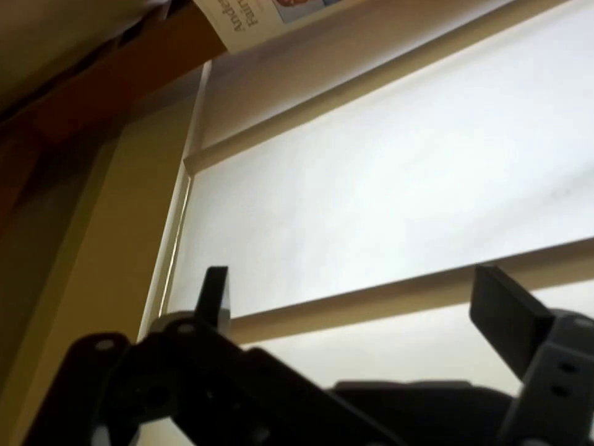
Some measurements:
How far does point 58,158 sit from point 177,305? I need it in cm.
54.1 centimetres
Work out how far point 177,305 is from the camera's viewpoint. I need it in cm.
44.6 centimetres
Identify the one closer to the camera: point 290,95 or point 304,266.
point 304,266
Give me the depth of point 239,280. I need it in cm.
40.5 centimetres
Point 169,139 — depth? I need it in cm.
60.2 centimetres
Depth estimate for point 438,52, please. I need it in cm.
43.1 centimetres
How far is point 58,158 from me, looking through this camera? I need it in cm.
82.6 centimetres
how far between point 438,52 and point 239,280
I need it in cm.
27.9 centimetres
